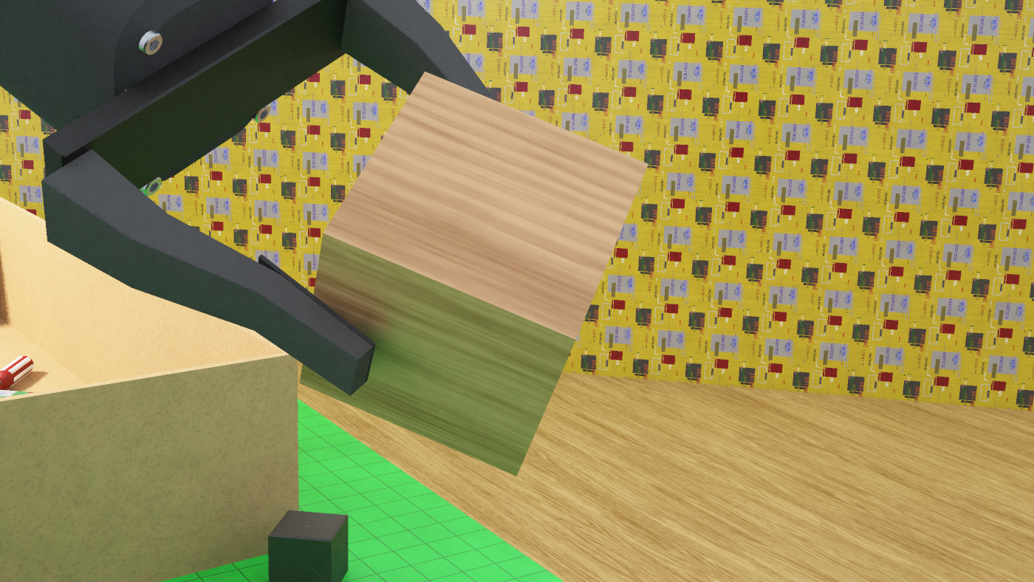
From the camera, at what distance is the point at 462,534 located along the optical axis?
803mm

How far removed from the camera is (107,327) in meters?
0.996

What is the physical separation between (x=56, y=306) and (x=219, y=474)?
16.81 inches

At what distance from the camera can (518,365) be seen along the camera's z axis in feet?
0.778

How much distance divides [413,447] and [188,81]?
3319 millimetres

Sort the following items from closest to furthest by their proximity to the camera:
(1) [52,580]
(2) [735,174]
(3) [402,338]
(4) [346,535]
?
(3) [402,338] → (1) [52,580] → (4) [346,535] → (2) [735,174]

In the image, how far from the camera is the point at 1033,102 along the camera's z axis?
3.806 m

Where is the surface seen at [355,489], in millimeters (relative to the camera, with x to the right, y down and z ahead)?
(-107, 132, 867)

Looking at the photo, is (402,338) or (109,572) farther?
(109,572)

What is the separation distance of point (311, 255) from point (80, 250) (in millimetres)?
4110

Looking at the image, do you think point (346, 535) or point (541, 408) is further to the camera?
point (346, 535)

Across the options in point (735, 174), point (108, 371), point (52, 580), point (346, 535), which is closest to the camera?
point (52, 580)

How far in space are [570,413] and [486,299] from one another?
11.967 ft

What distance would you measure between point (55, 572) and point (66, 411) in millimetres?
89

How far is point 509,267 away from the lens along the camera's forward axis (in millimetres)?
233

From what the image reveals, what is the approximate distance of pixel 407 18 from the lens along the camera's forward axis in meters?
0.292

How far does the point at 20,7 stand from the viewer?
0.264 m

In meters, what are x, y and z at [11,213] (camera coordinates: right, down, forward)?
(-0.453, -0.069, 1.169)

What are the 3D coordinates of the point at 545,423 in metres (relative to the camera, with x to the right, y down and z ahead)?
(0.082, 0.383, 3.764)

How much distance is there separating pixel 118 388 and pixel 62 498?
6.4cm

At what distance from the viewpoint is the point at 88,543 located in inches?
27.50

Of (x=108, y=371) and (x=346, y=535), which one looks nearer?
(x=346, y=535)

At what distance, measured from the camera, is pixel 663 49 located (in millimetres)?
3960
